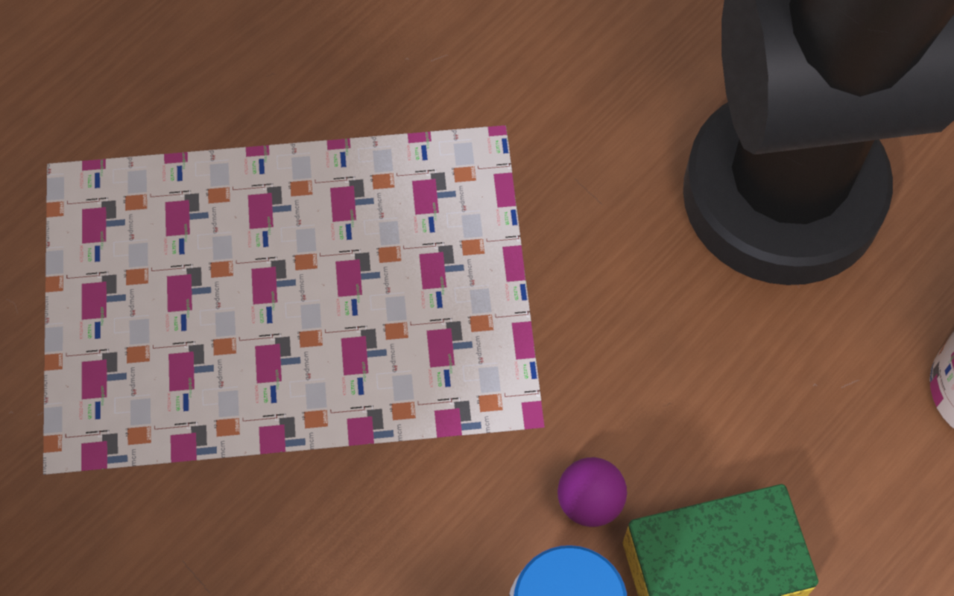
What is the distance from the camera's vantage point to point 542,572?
0.761 m

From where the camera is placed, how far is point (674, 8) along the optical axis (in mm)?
1061

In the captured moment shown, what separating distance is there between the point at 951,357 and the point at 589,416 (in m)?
0.212

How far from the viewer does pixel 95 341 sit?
37.62 inches

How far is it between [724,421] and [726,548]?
9.9 cm

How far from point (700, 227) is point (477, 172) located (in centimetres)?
14.8

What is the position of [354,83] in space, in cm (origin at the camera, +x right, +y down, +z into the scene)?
(-8.1, -14.2, 103.4)

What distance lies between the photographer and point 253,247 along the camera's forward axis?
0.983m

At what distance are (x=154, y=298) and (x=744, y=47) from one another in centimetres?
39.0

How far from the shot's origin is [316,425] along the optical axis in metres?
0.934

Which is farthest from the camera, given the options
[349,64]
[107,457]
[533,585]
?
[349,64]

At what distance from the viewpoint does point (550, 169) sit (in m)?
1.008

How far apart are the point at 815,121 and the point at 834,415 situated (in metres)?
0.206

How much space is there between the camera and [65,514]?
2.987 ft

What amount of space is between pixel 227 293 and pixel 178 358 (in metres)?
0.052

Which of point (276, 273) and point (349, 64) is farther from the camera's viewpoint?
point (349, 64)

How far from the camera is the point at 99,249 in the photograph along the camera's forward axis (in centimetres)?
98.1

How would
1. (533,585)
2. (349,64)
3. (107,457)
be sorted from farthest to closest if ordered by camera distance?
(349,64), (107,457), (533,585)

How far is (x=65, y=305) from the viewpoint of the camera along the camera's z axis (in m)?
0.965

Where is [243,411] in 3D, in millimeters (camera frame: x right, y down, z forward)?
(-140, 68, 937)

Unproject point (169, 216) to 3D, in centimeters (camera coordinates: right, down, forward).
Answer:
(-19.5, -5.2, 99.2)

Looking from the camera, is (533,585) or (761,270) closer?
(533,585)
